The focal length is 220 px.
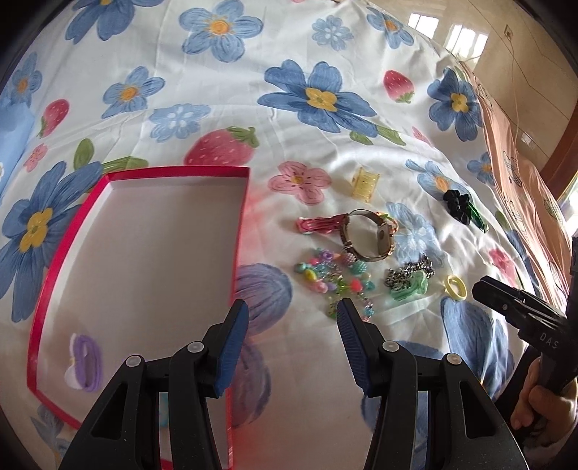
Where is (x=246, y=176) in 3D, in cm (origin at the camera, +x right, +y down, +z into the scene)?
(-5.4, -8.3, 24.7)

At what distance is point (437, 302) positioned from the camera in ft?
0.658

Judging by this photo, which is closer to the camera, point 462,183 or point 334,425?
point 334,425

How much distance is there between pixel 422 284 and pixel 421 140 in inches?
19.44

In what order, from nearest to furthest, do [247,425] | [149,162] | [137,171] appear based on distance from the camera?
[247,425], [137,171], [149,162]

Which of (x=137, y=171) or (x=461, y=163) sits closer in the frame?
(x=137, y=171)

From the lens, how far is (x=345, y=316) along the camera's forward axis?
102 mm

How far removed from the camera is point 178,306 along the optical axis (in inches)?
6.47

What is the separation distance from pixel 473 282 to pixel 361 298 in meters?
0.188

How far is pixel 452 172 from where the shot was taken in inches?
17.52

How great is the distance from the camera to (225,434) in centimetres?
10.9

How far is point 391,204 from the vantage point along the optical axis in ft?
0.936

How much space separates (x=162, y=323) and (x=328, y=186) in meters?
0.245

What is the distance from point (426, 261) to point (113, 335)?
34.5 cm

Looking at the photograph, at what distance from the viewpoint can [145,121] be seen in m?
0.283

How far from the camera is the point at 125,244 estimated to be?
188 millimetres

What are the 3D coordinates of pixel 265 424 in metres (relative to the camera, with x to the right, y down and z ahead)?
(-0.019, 0.122, 0.117)

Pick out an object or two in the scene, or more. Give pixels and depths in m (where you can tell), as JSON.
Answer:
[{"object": "purple hair tie", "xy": [86, 361]}, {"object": "watch", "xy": [369, 235], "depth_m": 0.246}]
